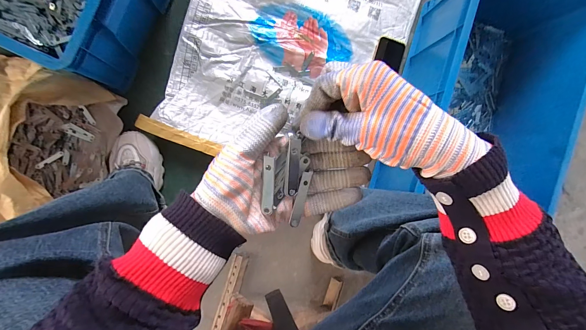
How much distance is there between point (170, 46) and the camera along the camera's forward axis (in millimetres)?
640

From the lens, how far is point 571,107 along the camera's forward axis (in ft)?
1.827

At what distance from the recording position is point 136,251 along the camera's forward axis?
0.200 meters

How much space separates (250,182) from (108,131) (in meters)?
0.573

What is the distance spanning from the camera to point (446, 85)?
0.509 meters

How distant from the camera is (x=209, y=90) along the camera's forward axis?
650 mm

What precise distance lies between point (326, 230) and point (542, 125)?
20.63 inches

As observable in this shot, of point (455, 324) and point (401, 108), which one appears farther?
point (455, 324)

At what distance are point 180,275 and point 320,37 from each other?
2.093 ft

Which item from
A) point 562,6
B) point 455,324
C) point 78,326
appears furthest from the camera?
point 562,6

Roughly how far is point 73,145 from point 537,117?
41.05 inches

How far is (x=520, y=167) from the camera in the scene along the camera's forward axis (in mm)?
632

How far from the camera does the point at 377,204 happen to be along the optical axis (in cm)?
49.6

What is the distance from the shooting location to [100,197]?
0.386 metres

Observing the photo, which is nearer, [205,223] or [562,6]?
[205,223]

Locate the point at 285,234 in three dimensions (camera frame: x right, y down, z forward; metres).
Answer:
(-0.019, 0.175, 0.691)

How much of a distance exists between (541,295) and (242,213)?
0.717 feet

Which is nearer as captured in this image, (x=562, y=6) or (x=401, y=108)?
(x=401, y=108)

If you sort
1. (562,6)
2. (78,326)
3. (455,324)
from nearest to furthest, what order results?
1. (78,326)
2. (455,324)
3. (562,6)

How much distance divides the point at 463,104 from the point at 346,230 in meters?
0.499

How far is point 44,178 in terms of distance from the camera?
58.9 cm

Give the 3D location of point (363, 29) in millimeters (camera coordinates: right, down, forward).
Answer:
(178, -341, 696)

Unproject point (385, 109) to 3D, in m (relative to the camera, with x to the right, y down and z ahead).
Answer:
(0.061, -0.037, 0.183)
